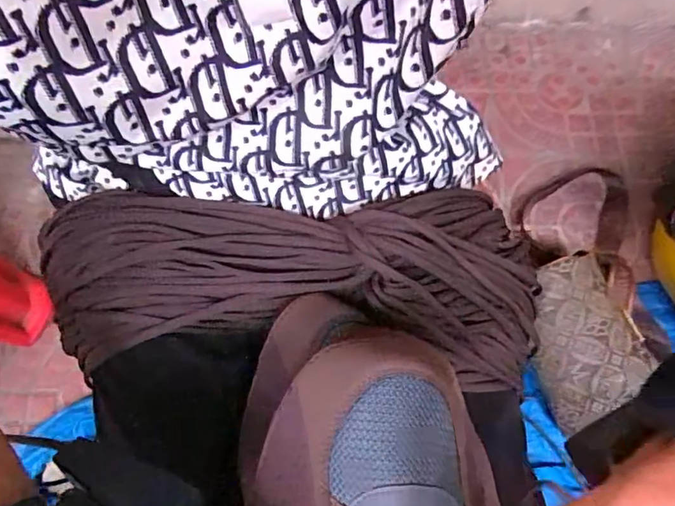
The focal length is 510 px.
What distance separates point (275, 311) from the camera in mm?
329

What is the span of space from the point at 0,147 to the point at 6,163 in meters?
0.03

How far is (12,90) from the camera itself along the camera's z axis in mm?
199

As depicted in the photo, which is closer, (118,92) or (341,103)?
(118,92)

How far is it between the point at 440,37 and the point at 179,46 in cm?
11.5

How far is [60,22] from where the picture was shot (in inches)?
7.63

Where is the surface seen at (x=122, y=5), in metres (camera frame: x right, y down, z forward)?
(-0.090, -0.102, 0.208)

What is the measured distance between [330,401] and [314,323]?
3.24 inches

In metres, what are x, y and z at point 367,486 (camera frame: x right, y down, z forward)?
(0.013, 0.104, 0.223)

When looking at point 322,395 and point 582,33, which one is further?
point 582,33

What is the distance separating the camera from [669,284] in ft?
2.43

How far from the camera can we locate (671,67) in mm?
864

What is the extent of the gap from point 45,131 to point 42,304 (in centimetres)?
56.8

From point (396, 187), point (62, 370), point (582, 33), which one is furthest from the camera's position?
point (582, 33)

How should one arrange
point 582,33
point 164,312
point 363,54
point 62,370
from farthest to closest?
point 582,33 > point 62,370 > point 164,312 > point 363,54

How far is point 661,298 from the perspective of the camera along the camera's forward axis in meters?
0.75

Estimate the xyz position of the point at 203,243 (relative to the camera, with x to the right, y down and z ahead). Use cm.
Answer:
(-8.8, -0.6, 32.4)

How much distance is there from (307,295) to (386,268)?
53 millimetres

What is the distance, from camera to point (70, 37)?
0.20 metres

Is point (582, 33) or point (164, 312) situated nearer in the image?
point (164, 312)

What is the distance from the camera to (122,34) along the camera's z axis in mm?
215

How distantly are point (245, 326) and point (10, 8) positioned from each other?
219mm

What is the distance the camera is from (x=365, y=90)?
0.866 feet
